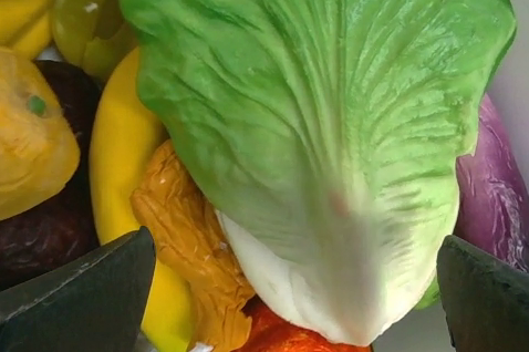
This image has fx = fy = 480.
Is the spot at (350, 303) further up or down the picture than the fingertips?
Down
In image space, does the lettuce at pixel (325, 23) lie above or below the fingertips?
Above
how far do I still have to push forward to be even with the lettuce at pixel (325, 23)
44 millimeters
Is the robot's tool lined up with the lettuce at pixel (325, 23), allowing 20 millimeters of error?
No
